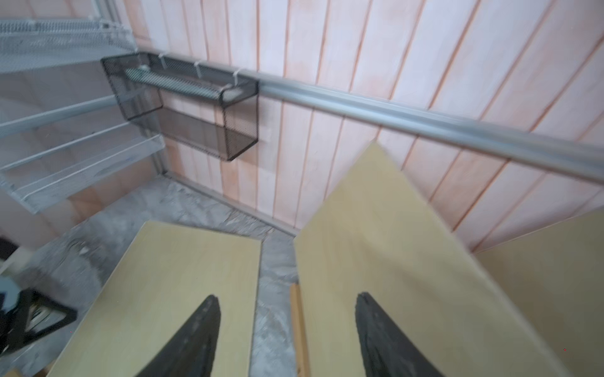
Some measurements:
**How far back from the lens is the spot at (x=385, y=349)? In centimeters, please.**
approximately 6.9 centimeters

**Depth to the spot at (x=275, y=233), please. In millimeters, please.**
approximately 634 millimeters

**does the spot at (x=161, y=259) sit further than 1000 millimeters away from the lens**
no

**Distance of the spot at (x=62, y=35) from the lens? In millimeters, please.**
approximately 449 millimeters

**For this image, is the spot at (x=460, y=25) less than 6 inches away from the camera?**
no

